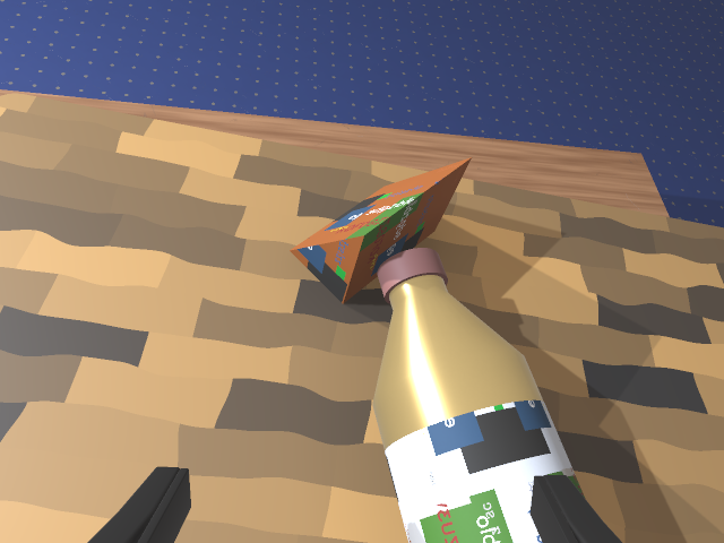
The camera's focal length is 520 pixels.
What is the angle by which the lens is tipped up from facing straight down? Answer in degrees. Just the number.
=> 33
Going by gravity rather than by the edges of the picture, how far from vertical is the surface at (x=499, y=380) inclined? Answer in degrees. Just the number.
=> 81
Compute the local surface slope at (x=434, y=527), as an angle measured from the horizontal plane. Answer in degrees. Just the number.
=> 61
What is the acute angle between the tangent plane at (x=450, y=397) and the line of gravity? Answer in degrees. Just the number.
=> 65
